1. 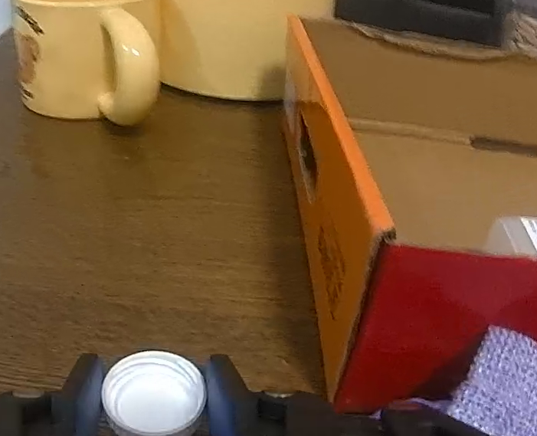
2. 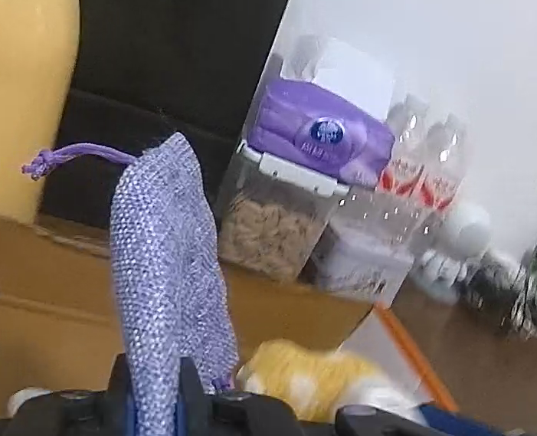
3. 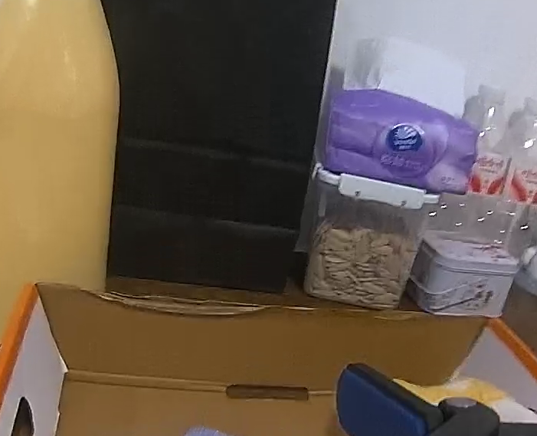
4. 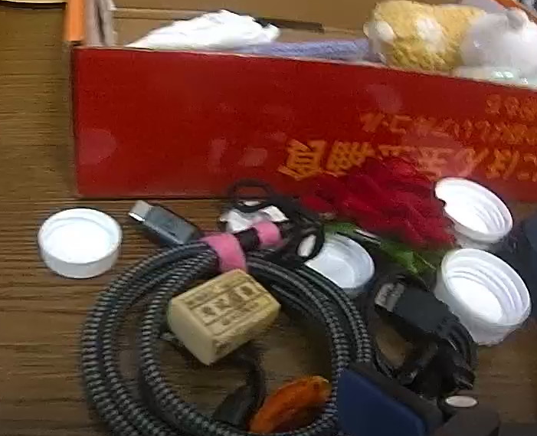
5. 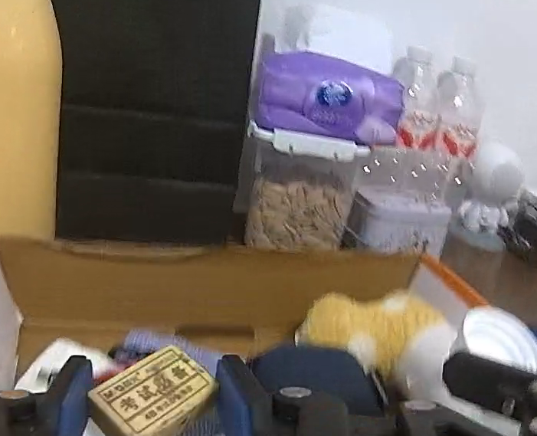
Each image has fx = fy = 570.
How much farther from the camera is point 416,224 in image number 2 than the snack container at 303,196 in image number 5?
17.0 cm.
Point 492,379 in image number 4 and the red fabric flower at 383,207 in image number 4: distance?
7.9 cm.
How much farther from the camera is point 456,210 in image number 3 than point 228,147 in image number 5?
8.5 cm.
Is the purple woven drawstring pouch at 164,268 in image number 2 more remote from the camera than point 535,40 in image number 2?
No.
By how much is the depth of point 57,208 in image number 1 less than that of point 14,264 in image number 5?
8.7 cm.
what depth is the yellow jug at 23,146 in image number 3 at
32.8 cm.
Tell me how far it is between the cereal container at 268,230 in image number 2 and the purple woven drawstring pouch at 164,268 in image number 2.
44.3 cm.
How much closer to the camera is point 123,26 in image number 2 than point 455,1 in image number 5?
16.8 cm.
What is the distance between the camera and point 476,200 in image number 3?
62.0 cm.
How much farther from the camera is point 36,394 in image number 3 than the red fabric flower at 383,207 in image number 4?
6.3 cm.
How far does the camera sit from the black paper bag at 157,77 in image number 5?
50.1 cm.
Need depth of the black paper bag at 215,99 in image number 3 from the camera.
48.3 cm.
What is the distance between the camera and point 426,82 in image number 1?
35.2 cm.
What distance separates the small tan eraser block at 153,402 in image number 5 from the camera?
13.8 cm.
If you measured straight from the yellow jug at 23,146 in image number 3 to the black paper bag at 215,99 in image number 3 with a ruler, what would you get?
19.5 cm.
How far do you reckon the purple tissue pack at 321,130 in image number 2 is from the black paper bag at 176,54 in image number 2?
15.4 cm.
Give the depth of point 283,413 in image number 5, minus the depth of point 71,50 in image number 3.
-23.0 cm.
